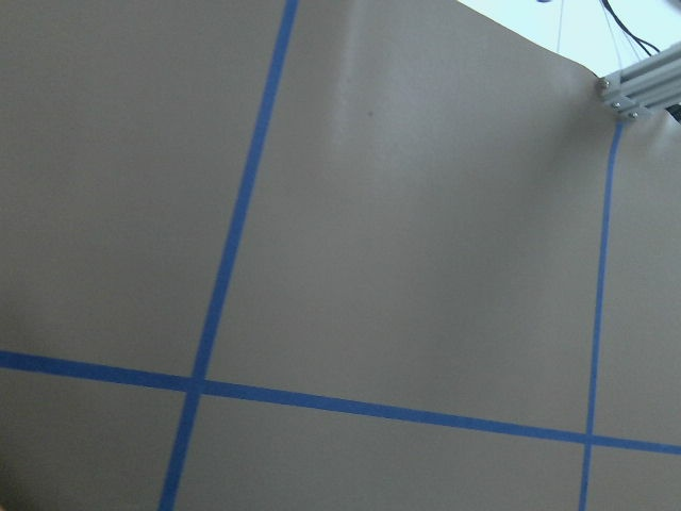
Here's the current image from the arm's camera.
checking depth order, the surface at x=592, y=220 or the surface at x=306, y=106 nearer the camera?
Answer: The surface at x=306, y=106.
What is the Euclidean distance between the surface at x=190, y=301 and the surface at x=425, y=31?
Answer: 32.4 centimetres.
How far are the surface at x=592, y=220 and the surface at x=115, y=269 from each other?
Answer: 47.1 centimetres.
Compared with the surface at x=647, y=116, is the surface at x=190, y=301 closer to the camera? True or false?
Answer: True.
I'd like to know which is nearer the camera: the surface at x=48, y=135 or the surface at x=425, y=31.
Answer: The surface at x=48, y=135.
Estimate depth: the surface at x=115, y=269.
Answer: 33.0 centimetres.
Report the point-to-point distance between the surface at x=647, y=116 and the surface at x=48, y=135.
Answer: 62.7 centimetres.
